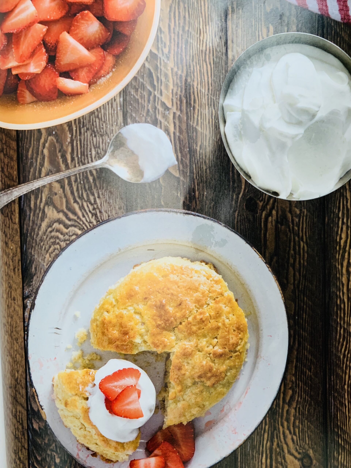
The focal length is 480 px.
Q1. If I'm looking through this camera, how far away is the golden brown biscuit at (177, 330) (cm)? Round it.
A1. 43cm

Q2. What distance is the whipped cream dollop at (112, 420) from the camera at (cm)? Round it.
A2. 42cm

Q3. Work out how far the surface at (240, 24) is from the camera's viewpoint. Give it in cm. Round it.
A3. 44cm

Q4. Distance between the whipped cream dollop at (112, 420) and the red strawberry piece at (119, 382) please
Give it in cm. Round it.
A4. 3cm

